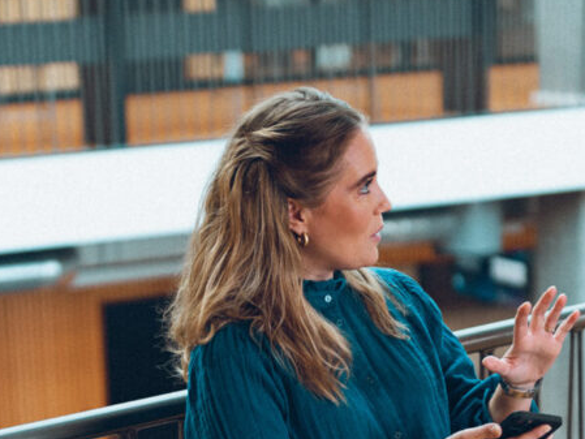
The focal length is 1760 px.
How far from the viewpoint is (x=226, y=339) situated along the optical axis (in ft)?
6.79

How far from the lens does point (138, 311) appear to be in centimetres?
1558

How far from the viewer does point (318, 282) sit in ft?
7.24

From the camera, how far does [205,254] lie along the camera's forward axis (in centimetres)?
213

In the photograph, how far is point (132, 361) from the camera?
15.6m

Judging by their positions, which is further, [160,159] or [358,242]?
[160,159]

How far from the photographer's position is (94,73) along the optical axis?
11.0 m

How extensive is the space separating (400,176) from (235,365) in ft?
31.0

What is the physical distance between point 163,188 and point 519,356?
8719mm

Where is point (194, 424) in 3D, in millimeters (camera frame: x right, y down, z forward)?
(-118, 248, 2137)

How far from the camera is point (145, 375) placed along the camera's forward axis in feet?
51.6

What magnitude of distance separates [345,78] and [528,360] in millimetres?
10182

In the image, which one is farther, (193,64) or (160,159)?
(193,64)

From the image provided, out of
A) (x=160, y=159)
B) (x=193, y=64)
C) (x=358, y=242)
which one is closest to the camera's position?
(x=358, y=242)

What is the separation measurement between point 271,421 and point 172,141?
8983mm

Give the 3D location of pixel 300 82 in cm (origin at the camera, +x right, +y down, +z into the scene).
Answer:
(6, -94, 1210)

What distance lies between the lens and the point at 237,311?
2.07 m

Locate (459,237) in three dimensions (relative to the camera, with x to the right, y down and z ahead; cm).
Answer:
(120, 13, 1265)

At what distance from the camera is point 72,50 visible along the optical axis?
1126 centimetres

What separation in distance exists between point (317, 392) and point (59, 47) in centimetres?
950

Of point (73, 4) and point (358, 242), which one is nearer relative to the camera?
point (358, 242)

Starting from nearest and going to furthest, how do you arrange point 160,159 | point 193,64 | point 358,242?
1. point 358,242
2. point 160,159
3. point 193,64

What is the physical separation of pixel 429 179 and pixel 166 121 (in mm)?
2004
